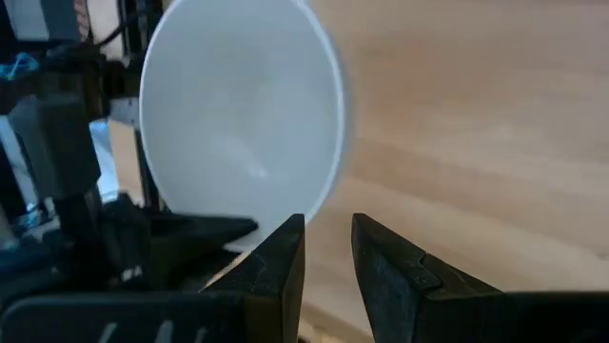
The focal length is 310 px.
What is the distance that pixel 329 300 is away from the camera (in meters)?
0.44

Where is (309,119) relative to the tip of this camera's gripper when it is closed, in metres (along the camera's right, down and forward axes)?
(-0.008, -0.052, 0.077)

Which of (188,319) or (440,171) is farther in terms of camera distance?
(440,171)

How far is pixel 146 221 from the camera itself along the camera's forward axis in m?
0.16

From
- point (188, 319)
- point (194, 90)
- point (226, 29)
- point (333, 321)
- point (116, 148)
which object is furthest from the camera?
point (116, 148)

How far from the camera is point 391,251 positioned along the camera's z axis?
0.246 feet

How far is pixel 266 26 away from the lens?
170 mm

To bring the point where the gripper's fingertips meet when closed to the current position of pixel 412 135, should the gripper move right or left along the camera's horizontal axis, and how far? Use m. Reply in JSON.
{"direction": "right", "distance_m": 0.095}

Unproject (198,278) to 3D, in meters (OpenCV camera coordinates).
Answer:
(-0.060, 0.058, 0.171)

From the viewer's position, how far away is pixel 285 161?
204 millimetres

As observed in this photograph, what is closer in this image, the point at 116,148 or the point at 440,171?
the point at 440,171

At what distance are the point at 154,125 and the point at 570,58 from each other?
1.004 feet

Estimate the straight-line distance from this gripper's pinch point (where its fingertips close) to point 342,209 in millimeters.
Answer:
271

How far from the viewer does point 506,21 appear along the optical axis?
24.1 centimetres

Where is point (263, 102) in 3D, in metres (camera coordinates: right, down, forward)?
(-0.029, -0.047, 0.203)

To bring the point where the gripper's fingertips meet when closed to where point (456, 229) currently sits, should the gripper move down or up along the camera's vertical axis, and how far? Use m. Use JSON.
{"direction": "down", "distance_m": 0.037}

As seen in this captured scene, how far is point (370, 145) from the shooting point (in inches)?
13.07

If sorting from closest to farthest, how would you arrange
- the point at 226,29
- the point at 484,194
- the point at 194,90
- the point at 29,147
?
the point at 29,147
the point at 226,29
the point at 194,90
the point at 484,194

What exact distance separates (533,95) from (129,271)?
30.8cm

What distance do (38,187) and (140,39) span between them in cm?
41.1

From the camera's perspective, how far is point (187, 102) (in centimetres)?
20.9

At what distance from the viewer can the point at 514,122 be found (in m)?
0.26

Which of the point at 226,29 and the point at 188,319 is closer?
the point at 188,319

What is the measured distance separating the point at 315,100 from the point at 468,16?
172 millimetres

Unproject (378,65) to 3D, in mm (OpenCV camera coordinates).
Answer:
(70, -107, 301)

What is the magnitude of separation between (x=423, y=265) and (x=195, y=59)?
187 millimetres

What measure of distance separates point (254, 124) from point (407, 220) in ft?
0.70
